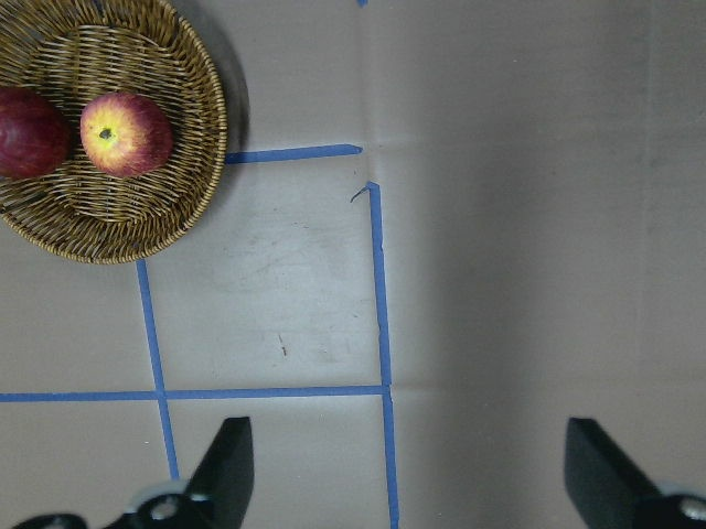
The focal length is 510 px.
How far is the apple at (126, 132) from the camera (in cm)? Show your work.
Actual size ~ 6.8 cm
Opposite edges: (126, 93), (126, 176)
Apparent size = 176 - 93 = 83 px
Depth = focal length * actual size / apparent size = 510 * 6.8 / 83 = 41.8 cm
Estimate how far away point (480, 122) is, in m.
0.450
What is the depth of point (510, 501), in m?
0.523
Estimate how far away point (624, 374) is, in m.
0.483
